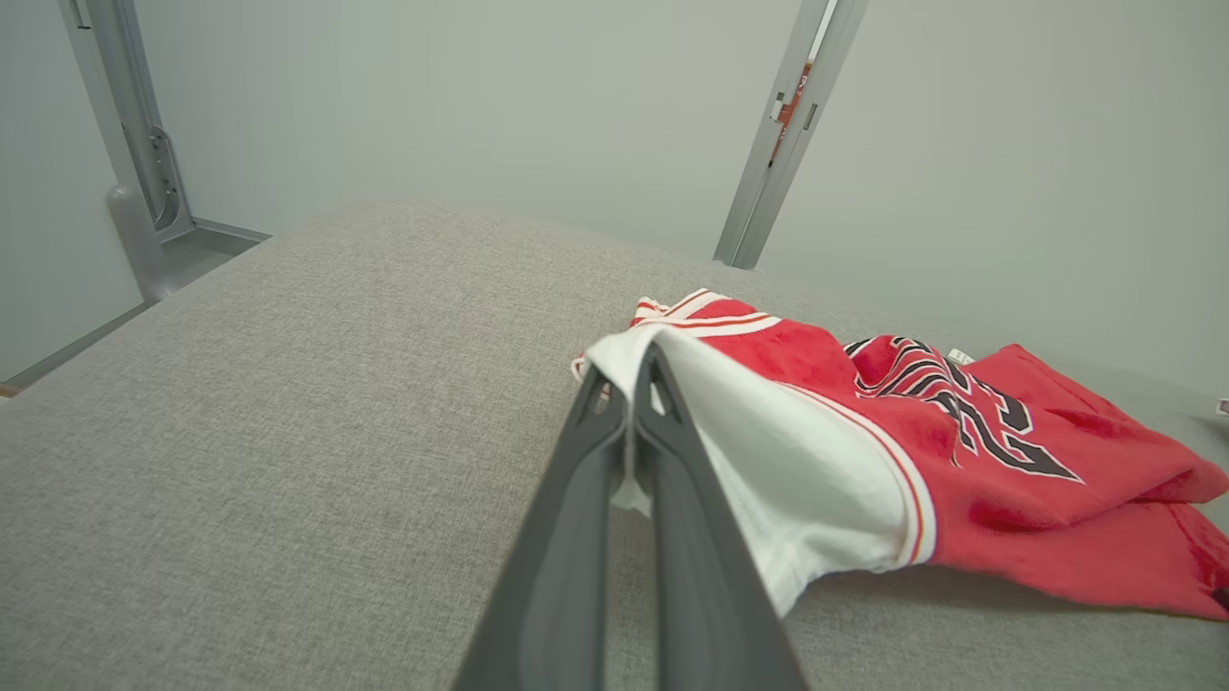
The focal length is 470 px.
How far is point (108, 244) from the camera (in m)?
0.573
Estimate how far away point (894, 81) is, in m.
0.615
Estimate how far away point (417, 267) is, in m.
0.341
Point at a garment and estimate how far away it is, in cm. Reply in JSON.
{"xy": [872, 502], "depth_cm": 13.7}
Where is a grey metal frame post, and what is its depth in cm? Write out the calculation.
Position in the image: (770, 171)
Endpoints: (763, 118), (810, 137)
Apparent size = √((810 - 763)² + (137 - 118)²) = 51 px
Actual size ≈ 7.3 cm
Distance = focal length × actual size / apparent size = 470 × 7.3 / 51 = 67.3 cm
